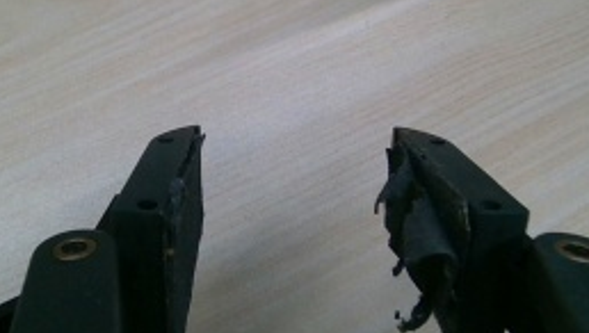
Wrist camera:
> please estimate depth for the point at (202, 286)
12.3 centimetres.
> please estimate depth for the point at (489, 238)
7.0 centimetres.
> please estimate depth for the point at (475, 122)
15.4 centimetres.
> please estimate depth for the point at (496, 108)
15.7 centimetres.
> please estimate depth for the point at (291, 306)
12.3 centimetres.
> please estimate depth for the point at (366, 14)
16.8 centimetres.
